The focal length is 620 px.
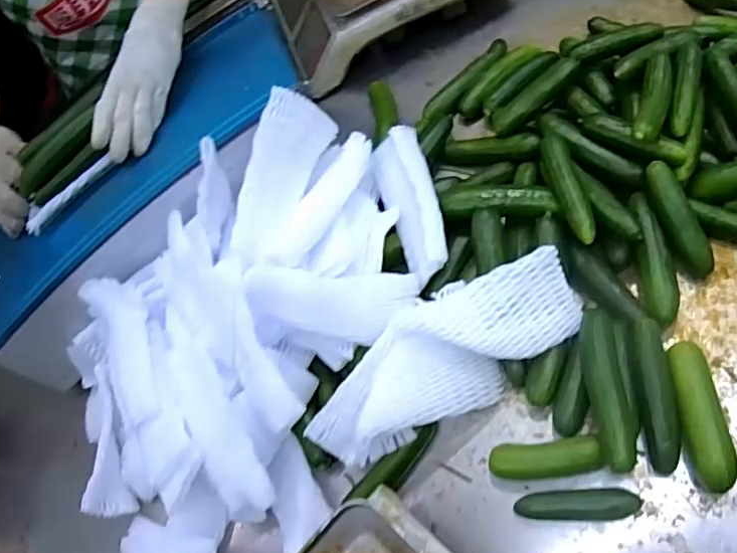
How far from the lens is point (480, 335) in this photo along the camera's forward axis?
53.0 cm

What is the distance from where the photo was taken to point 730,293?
525 millimetres

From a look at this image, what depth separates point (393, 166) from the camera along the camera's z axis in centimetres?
63.9

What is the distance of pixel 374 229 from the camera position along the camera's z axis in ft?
2.05

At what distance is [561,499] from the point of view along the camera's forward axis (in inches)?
19.23

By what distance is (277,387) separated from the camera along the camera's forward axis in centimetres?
50.6

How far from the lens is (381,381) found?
0.54 metres

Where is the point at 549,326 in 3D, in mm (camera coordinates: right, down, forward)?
(162, 45, 532)

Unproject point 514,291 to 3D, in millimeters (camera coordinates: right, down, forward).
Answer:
(130, 13, 535)

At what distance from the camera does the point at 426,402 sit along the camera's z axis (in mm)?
547

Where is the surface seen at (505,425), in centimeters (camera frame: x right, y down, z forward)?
(12.6, 13.9, 55.5)

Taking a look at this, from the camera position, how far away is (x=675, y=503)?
46.5 cm
